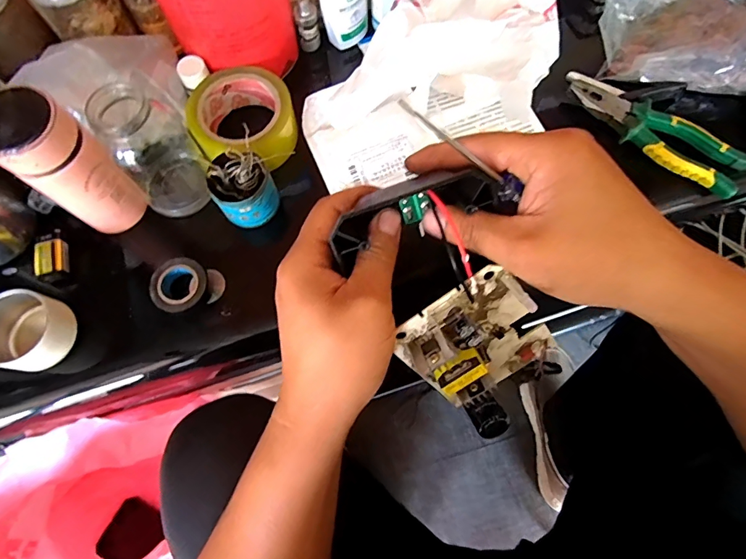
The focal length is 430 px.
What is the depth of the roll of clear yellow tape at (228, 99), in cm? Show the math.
Edge pixels: (185, 118), (296, 118)
True size ≈ 11.5 cm
Size in pixels = 296 - 185 = 111 px
Distance from the camera = focal length · true size / size in pixels = 430 · 11.5 / 111 = 44.5 cm
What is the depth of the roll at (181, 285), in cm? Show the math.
Edge pixels: (149, 285), (207, 285)
True size ≈ 5.5 cm
Size in pixels = 207 - 149 = 58 px
Distance from the camera = focal length · true size / size in pixels = 430 · 5.5 / 58 = 40.8 cm
